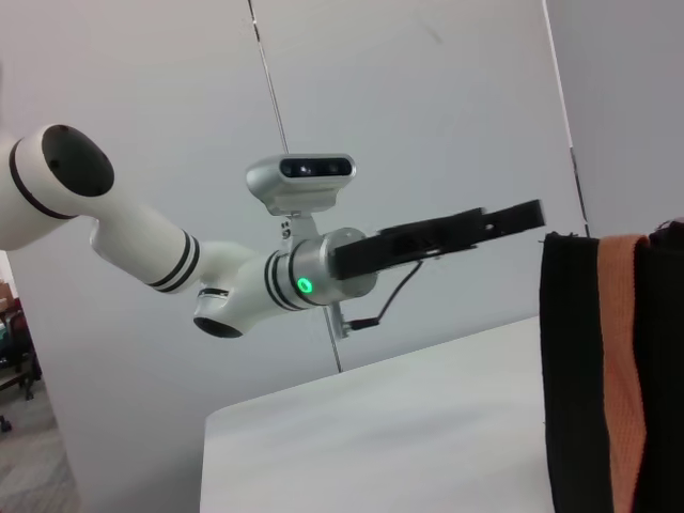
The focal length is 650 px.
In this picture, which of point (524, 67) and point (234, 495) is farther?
point (524, 67)

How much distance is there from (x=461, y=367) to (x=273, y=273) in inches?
14.25

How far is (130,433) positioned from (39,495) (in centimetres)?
186.5

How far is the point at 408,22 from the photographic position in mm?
942

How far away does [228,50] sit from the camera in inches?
35.73

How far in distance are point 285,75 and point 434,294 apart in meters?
0.39

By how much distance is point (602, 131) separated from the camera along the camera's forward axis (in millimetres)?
926

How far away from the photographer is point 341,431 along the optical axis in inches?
27.78

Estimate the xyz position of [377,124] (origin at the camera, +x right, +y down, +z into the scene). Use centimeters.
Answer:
(4.2, -19.6, 94.8)

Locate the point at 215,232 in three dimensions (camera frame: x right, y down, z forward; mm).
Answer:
(-191, -37, 925)

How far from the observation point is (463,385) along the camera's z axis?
759mm

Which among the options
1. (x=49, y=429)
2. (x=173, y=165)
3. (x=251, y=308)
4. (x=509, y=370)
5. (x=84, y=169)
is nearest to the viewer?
(x=84, y=169)

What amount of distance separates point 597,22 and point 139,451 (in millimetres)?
872

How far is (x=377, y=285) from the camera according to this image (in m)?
0.97

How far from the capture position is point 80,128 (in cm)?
88.5

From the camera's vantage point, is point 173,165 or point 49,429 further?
point 49,429

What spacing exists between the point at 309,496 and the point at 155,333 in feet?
1.43

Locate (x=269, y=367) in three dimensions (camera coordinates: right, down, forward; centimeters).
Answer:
(-11.7, 16.1, 95.3)

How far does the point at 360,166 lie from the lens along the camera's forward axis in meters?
0.95

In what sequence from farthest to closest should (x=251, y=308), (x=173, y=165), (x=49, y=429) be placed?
(x=49, y=429)
(x=173, y=165)
(x=251, y=308)

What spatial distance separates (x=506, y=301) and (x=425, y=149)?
10.49 inches

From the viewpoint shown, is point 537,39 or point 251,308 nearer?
point 251,308

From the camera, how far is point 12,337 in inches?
172.78
